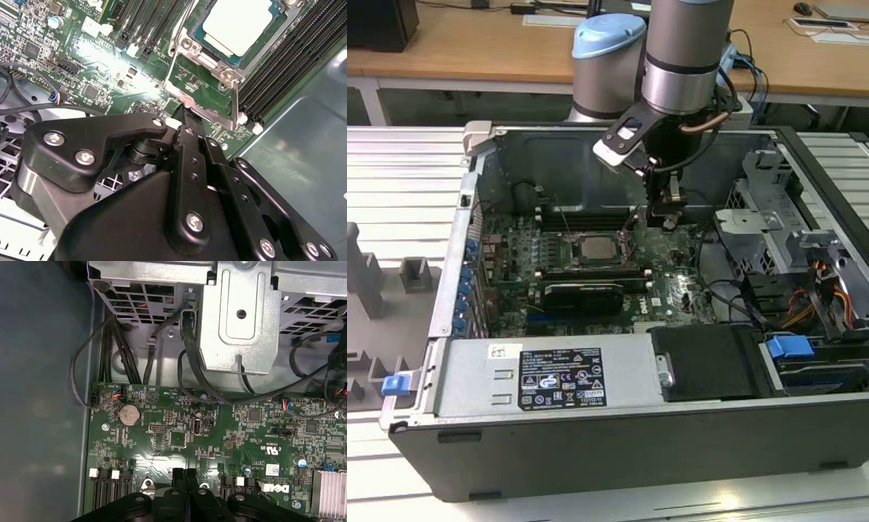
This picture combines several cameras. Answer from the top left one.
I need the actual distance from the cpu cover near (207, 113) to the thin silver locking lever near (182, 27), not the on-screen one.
73 mm
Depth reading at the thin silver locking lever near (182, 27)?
172 mm
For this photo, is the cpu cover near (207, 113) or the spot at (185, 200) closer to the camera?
the spot at (185, 200)
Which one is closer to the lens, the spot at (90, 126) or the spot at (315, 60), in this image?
the spot at (90, 126)
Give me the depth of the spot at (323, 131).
164 mm
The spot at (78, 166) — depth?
65 mm
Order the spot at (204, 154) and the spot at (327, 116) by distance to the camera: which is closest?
the spot at (204, 154)
